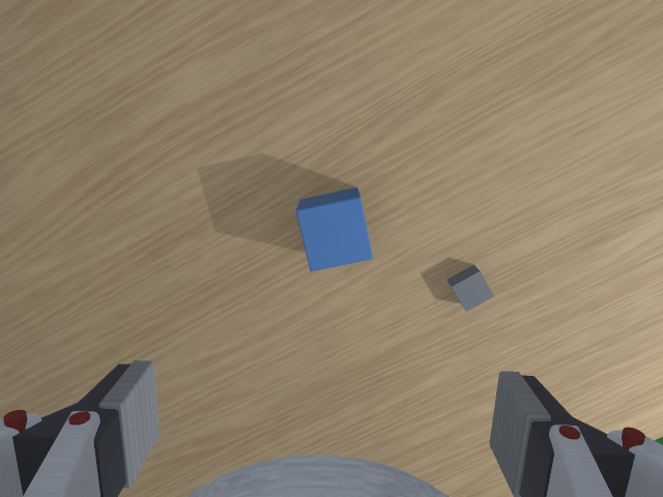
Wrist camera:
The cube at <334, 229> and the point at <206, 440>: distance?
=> approximately 271 mm
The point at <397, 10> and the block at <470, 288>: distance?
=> approximately 237 mm
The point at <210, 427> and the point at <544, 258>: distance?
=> approximately 361 mm
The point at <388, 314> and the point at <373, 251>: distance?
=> approximately 63 mm
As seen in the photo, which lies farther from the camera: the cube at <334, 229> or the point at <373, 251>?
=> the point at <373, 251>
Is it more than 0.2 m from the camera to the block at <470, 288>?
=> yep
